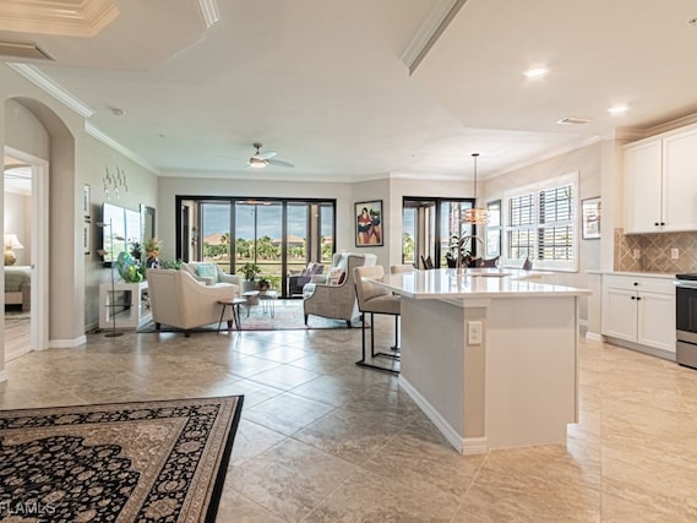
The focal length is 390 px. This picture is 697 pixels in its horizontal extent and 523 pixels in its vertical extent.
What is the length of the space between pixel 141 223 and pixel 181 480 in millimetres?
6192

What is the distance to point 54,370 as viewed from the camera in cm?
377

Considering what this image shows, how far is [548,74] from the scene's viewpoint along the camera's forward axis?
3.05 m

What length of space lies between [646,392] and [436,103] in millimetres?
3348

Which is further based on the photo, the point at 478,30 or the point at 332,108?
the point at 332,108

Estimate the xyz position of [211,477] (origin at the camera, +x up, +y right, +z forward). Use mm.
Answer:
(-1061, -672, 1958)

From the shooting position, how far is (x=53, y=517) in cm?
167

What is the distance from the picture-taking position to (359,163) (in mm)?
7360

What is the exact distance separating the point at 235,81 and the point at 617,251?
4.73 metres

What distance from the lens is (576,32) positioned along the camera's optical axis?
244 cm

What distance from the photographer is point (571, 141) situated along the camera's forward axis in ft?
17.9

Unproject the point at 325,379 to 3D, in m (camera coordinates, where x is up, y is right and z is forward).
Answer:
(-1.03, -0.20, 3.46)

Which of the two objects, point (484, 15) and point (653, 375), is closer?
point (484, 15)

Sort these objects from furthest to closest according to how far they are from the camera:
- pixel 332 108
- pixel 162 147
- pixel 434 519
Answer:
1. pixel 162 147
2. pixel 332 108
3. pixel 434 519

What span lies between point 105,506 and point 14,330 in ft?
16.9

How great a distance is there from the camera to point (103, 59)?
10.1 feet

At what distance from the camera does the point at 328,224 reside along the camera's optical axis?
888 cm

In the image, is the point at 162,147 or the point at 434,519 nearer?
the point at 434,519

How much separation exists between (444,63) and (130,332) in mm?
5071

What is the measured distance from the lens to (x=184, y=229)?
844 cm

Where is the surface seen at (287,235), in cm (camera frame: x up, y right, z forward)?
(57, -135, 878)

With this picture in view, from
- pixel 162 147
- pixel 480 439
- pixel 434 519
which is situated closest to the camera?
pixel 434 519

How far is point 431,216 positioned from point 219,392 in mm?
6517
